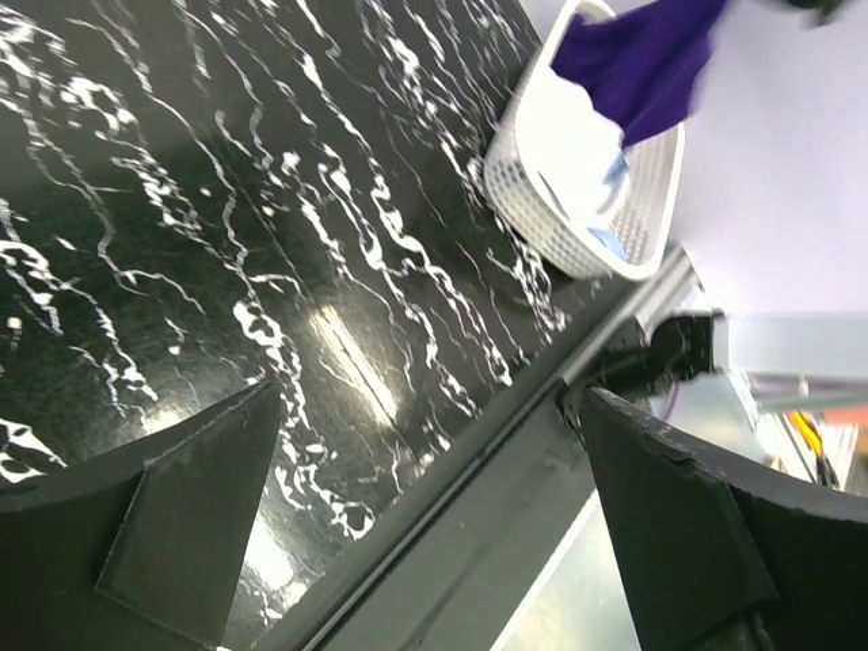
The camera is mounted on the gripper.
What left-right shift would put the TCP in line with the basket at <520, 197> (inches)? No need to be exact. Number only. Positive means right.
+3
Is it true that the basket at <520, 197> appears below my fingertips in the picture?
No
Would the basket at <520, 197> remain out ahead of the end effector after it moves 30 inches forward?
No
